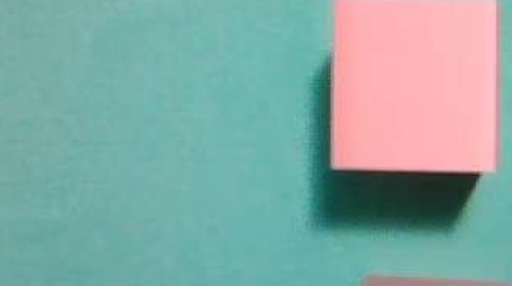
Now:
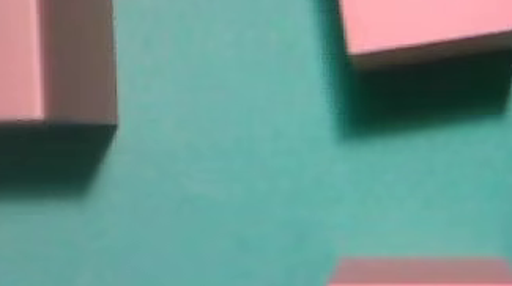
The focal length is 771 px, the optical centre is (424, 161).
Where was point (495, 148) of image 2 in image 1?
out of view
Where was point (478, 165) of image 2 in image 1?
out of view
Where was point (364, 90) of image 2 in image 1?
out of view
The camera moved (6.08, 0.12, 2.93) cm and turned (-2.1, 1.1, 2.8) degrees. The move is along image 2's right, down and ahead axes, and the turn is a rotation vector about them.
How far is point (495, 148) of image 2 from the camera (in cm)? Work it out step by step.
Match in image 1: out of view, so can't triangulate
Depth: about 14.1 cm
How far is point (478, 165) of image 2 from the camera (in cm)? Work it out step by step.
Match in image 1: out of view, so can't triangulate
Depth: about 14.1 cm
